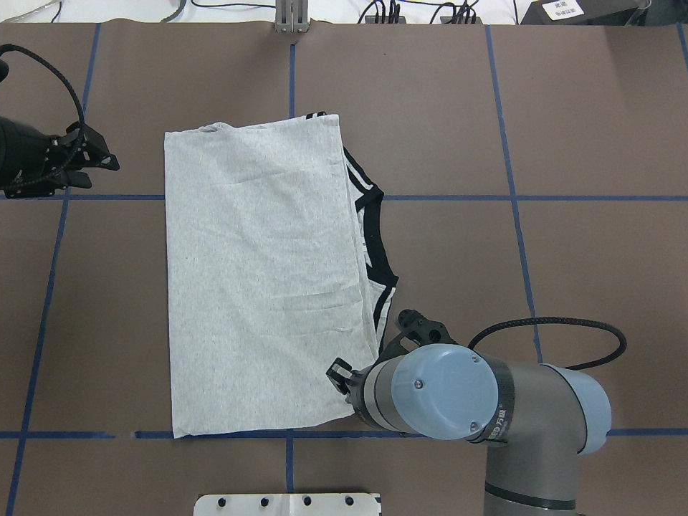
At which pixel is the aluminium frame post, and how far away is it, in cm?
(290, 16), 99.3 cm
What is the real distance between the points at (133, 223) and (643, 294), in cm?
87.9
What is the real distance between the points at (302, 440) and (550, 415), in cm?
41.3
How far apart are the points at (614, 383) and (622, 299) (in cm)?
14.3
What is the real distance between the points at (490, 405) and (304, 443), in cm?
41.3
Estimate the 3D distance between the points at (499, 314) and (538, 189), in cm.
25.3
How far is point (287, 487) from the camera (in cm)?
72.8
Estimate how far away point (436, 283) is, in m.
0.85
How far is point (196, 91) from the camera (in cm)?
97.6
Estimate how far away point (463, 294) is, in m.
0.84
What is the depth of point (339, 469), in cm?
74.1
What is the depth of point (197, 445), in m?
0.76
